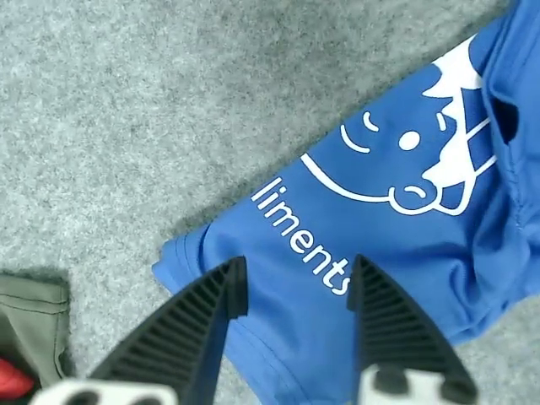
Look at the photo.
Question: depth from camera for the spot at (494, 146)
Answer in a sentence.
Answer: In camera coordinates, the spot at (494, 146) has a depth of 20 centimeters.

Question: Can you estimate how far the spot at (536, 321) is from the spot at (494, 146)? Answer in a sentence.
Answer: The Euclidean distance from the spot at (494, 146) to the spot at (536, 321) measures 12 centimeters.

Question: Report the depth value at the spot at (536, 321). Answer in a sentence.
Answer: Measured from the camera, the spot at (536, 321) is 24 centimeters away.

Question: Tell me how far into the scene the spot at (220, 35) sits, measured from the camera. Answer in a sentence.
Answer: The camera is separated from the spot at (220, 35) by 21 centimeters.

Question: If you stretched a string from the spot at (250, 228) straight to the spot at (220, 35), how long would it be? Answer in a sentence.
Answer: A straight line from the spot at (250, 228) to the spot at (220, 35) would be 11 centimeters long.

